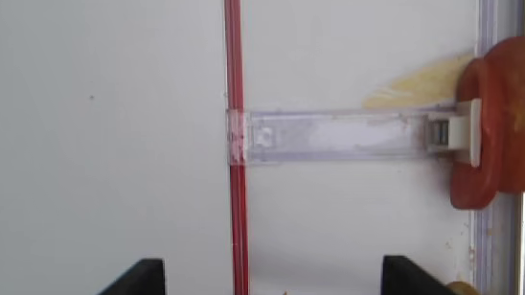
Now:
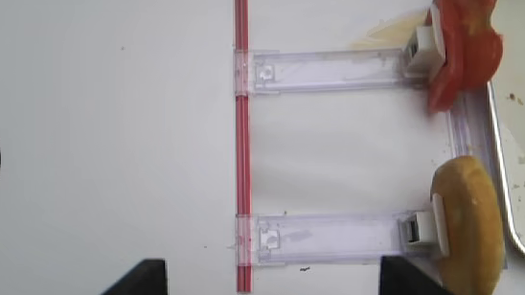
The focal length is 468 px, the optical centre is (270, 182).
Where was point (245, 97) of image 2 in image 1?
[241, 166]
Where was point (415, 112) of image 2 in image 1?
[435, 189]
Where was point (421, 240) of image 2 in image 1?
out of view
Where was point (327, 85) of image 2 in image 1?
[335, 152]
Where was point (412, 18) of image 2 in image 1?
[445, 65]
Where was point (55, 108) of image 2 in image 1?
[24, 173]
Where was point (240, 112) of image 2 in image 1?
[236, 184]
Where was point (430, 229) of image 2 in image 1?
out of view
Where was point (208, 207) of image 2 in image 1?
[204, 287]
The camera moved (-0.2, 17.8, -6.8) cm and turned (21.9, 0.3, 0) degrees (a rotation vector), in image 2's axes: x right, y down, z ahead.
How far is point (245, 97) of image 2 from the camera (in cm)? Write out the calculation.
In image 1: (241, 166)
Lens distortion: small
Without the rotation = (241, 166) rotated by (-21.9, -0.3, 0) degrees = (237, 352)
Disparity in y = 352 - 97 = 255 px
Pixels from centre = 352 - 182 = 170 px
Depth = (focal length × move down - pixels from centre × move ahead) / disparity = (468 × 17.8 - 170 × (-6.8)) / 255 = (8330.4 - (-1156)) / 255 = 9486.4 / 255 = 37.2 cm
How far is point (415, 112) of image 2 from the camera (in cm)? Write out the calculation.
In image 1: (435, 189)
Lens distortion: small
Without the rotation = (435, 189) rotated by (-21.9, -0.3, 0) degrees = (446, 378)
Disparity in y = 378 - 112 = 266 px
Pixels from centre = 378 - 182 = 196 px
Depth = (focal length × move down - pixels from centre × move ahead) / disparity = (468 × 17.8 - 196 × (-6.8)) / 266 = (8330.4 - (-1332.8)) / 266 = 9663.2 / 266 = 36.3 cm
